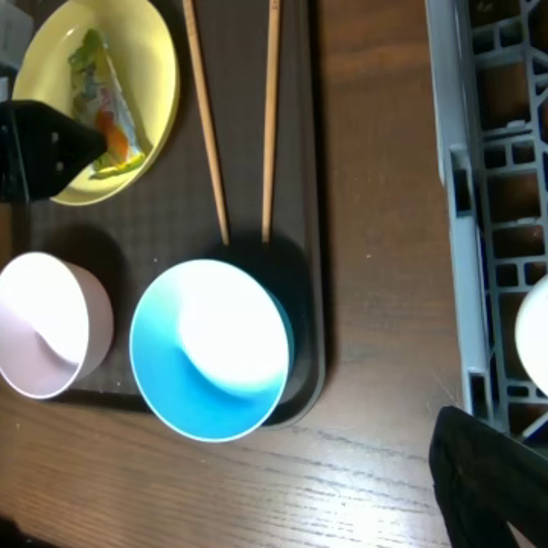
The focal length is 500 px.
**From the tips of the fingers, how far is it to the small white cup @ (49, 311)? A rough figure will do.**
approx. 381 millimeters

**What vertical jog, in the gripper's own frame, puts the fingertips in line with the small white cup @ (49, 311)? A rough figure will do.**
down by 148 millimeters

